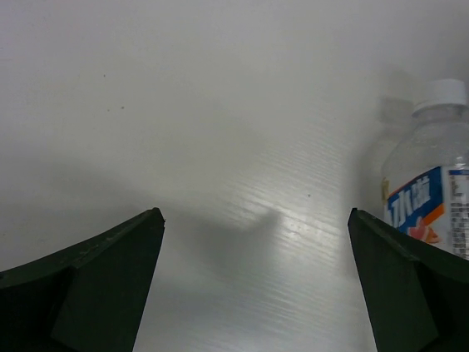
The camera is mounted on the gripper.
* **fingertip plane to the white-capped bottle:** 1.9 cm
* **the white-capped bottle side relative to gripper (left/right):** Right
